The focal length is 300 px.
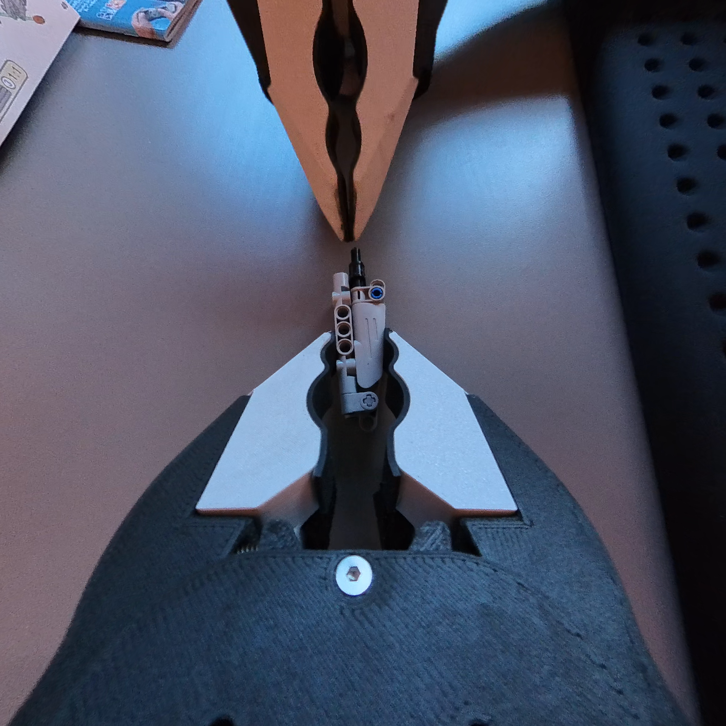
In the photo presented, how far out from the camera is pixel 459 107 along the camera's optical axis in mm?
197

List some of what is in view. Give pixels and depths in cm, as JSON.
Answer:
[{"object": "blue pin", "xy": [376, 292], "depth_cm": 13.9}, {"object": "black perforated mat", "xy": [667, 196], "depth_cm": 14.9}, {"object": "grey table", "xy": [157, 275], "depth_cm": 16.8}, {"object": "black pin", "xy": [356, 264], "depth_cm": 14.3}, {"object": "blue booklet", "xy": [129, 19], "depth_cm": 22.0}]

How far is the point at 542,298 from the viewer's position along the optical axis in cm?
15.8

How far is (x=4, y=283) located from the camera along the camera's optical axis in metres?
0.169

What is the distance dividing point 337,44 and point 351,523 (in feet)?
0.739

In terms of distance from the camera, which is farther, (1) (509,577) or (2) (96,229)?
(2) (96,229)

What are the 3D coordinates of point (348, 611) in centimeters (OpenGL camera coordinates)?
(-0.2, -3.8, -4.6)

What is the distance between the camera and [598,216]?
0.561 feet

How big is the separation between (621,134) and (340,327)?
19.1cm

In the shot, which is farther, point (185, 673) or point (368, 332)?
point (368, 332)

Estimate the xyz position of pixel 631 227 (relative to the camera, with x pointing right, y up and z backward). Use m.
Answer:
(0.137, 0.069, -0.155)

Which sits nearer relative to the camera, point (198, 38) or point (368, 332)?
point (368, 332)

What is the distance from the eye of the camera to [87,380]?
0.152 m

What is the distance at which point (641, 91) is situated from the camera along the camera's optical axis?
16.9 cm

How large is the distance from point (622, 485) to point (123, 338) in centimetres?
24.7

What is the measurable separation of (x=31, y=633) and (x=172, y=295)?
154 mm

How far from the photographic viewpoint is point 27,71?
200mm

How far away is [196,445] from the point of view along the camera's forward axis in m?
0.079
